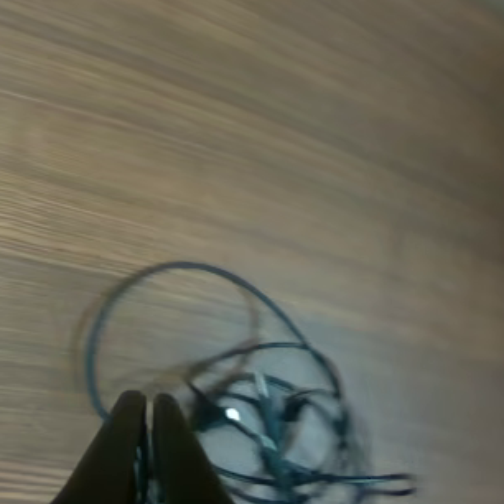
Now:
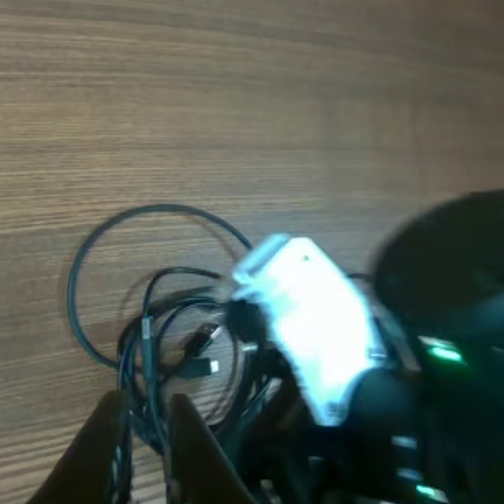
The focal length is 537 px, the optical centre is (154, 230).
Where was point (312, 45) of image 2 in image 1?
[396, 174]
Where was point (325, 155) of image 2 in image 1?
[382, 281]
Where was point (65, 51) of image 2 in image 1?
[175, 117]
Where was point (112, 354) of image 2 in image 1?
hidden
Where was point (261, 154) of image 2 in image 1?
[324, 262]
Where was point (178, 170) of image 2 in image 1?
[245, 255]
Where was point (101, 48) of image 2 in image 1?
[207, 124]
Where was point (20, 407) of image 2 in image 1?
[38, 438]
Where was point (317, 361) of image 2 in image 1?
moved
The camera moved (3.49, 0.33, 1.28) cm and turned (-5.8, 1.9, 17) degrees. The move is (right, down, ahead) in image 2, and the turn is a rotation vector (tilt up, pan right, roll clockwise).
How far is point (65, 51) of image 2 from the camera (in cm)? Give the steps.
In image 1: (175, 117)
Lens distortion: small
Without the rotation = (175, 117) rotated by (5.8, -1.9, -17) degrees = (115, 61)
Shift in x = 115 − 65 = 50 px
Pixels from centre = 115 − 154 = -39 px
Depth = (focal length × move right − pixels from centre × move ahead) / shift = (537 × 3.49 − (-39) × 1.28) / 50 = (1874.13 − (-49.92)) / 50 = 1924.05 / 50 = 38.5 cm
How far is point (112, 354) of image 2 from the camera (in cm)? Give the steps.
In image 1: hidden, so can't triangulate
Depth ≈ 35.3 cm
